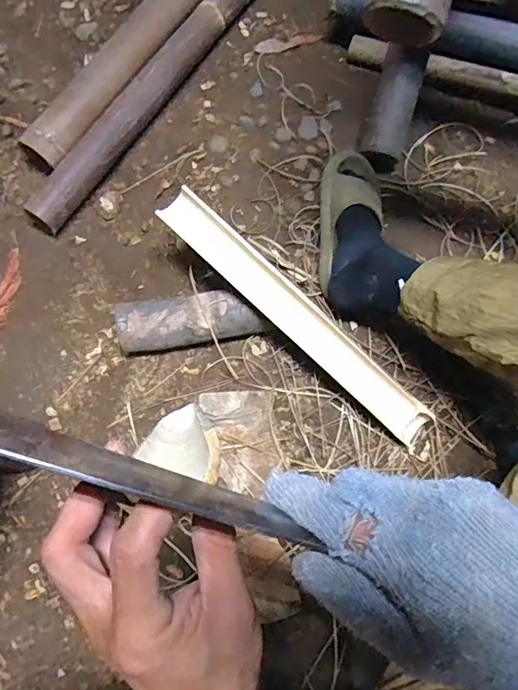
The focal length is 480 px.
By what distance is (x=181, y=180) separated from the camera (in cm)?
84.2

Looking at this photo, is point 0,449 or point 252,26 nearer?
point 0,449

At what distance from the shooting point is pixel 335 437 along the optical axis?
699 mm

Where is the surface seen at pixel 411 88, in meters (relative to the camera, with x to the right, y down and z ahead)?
(0.248, -0.416, 0.777)

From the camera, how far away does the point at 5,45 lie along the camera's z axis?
0.936 metres

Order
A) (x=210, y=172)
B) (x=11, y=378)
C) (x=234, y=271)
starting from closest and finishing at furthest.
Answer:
(x=234, y=271), (x=11, y=378), (x=210, y=172)

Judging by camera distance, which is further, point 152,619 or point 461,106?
point 461,106

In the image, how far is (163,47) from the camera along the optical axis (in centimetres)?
86.7

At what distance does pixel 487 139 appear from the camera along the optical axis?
865 millimetres

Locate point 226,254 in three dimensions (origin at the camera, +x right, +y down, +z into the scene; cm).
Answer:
(-4.5, -12.6, 68.0)

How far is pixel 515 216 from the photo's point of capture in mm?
819

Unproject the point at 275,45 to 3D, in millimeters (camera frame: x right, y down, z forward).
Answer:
(32, -576, 930)

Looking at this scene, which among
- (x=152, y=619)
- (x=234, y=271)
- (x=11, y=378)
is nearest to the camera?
(x=152, y=619)

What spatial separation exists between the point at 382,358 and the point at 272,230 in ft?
0.914

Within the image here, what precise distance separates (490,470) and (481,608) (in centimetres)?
58.5

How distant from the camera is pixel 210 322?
71.2 centimetres

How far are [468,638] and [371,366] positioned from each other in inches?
19.98

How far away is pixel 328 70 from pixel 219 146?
269 mm

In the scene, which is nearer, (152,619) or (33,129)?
(152,619)

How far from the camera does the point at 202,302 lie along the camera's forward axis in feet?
2.387

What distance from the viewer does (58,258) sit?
0.818 meters

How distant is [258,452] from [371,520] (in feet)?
1.507

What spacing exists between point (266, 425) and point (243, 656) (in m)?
0.442
